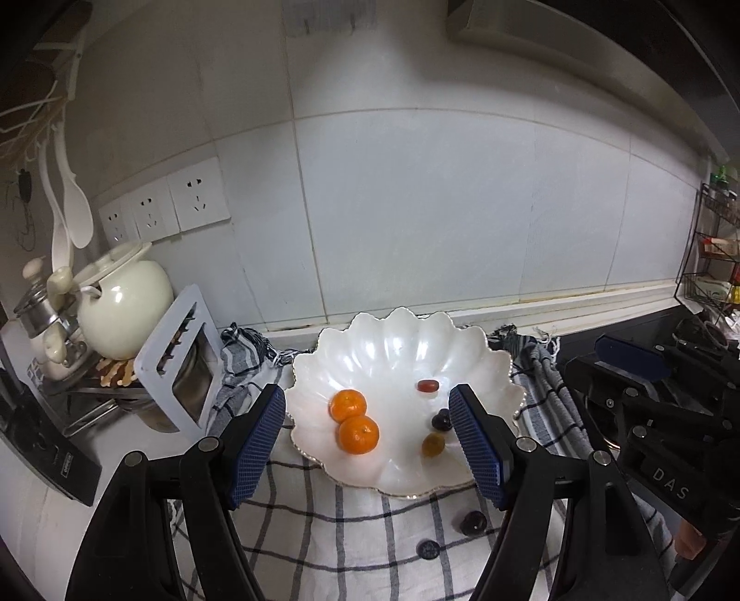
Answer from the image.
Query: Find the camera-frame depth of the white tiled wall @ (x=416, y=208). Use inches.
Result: 14.3 in
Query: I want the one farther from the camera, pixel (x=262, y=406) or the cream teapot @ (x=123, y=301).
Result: The cream teapot @ (x=123, y=301)
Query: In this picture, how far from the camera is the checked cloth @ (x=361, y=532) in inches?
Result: 9.1 in
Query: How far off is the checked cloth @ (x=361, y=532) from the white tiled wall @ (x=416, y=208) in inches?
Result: 15.7 in
